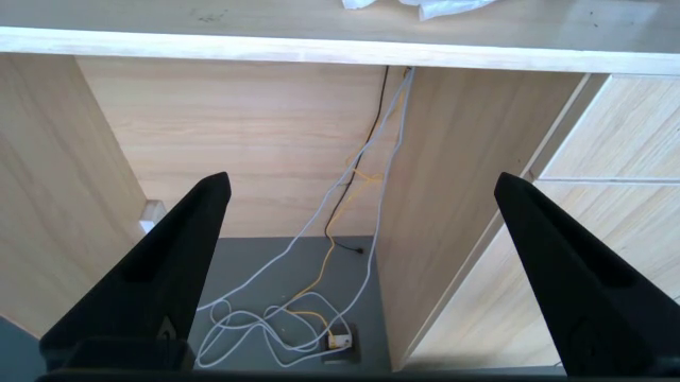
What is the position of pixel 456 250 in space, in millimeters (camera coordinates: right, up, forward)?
(184, -83, 575)

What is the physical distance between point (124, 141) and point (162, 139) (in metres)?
0.095

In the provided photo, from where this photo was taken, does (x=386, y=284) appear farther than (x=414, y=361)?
Yes

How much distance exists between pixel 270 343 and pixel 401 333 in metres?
0.379

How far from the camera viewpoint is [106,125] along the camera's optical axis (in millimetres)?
859

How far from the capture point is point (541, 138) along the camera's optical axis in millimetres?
368

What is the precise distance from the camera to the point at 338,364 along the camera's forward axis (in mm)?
1013

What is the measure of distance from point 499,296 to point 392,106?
0.469 m

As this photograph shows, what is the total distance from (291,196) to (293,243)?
0.664 ft

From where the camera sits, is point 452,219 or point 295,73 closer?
point 452,219

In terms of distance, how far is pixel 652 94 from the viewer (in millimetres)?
295

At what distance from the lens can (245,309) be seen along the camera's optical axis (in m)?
1.073

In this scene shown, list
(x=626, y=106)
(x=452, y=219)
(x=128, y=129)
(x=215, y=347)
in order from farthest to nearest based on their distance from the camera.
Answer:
(x=215, y=347) > (x=128, y=129) > (x=452, y=219) > (x=626, y=106)

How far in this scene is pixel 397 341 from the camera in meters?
0.931

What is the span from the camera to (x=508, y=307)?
62.4 centimetres

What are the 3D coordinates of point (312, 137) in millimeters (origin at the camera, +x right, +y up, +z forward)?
(-74, 159, 924)

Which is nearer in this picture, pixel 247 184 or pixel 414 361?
pixel 414 361

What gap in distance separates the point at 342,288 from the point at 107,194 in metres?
0.690

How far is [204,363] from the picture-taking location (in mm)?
995

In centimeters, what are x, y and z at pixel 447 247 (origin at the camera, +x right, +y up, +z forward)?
(18.1, -8.3, 61.1)

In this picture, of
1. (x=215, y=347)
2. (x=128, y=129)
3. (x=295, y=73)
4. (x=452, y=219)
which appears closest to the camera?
(x=452, y=219)

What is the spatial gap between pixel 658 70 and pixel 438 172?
38.7 centimetres

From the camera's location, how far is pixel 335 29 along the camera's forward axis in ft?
0.842
